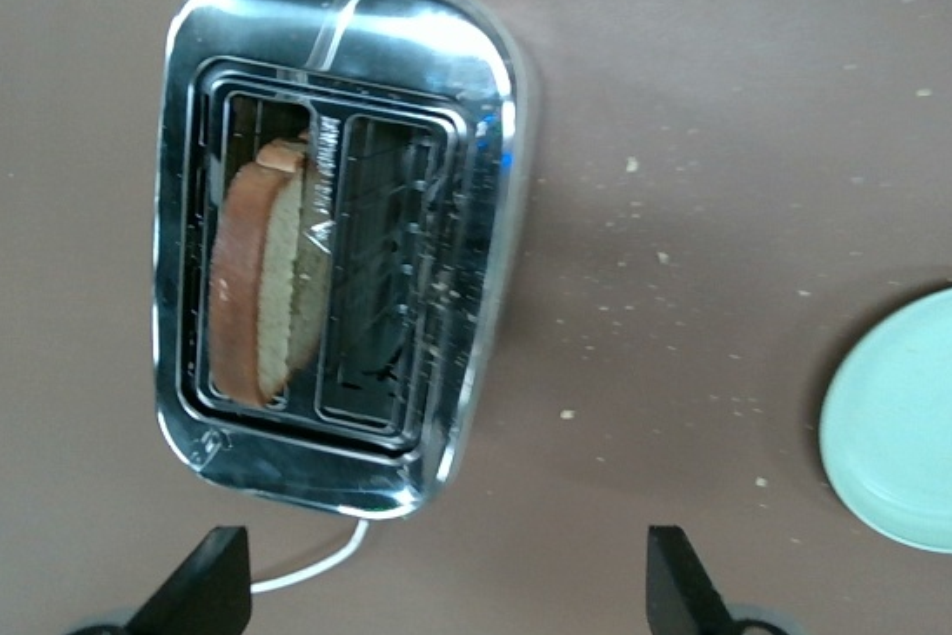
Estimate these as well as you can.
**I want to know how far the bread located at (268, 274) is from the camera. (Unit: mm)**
Somewhere near 257 mm.

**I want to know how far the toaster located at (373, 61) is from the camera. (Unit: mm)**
Somewhere near 264 mm.

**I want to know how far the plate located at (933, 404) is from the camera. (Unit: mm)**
Somewhere near 460 mm.

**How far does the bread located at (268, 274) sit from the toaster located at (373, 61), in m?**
About 0.092 m apart.

